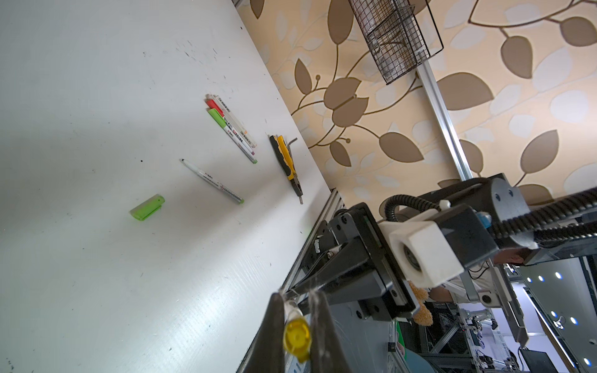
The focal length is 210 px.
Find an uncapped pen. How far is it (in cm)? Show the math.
Pixel: (211, 181)
Edge pixels: (180, 159), (242, 203)
Size in the image = √((242 − 180)² + (203 − 159)²) = 76 px
Physical size ≈ 13.3 cm
Depth = focal length × physical size / size in the image = 210 × 13.3 / 76 = 36.8 cm
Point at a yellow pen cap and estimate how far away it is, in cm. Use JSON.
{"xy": [297, 336], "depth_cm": 9.0}
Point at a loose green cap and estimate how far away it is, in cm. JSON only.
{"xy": [148, 207], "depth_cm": 27.9}
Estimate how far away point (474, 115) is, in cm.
59.6
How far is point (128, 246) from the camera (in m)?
0.254
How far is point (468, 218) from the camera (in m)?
0.121
